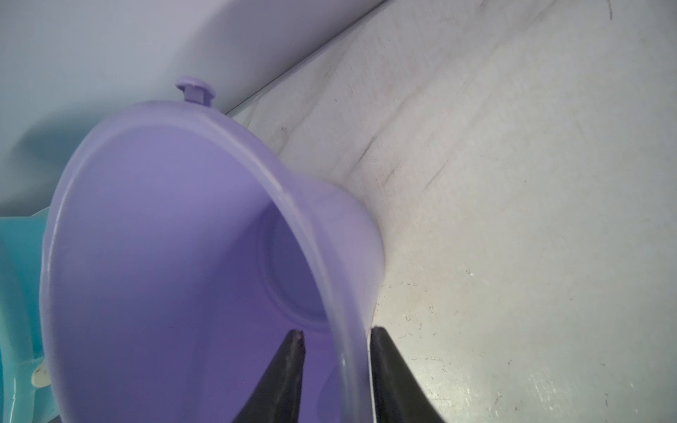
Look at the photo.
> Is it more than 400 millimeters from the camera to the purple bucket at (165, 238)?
No
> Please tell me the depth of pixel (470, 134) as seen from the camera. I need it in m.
0.211 meters from the camera.
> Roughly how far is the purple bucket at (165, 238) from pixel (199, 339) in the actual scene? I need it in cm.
It's about 8.4 centimeters.
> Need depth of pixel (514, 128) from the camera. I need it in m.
Looks like 0.199 meters.
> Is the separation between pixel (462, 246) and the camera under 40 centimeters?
Yes
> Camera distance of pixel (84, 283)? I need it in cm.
The camera is 14.8 centimeters from pixel (84, 283).
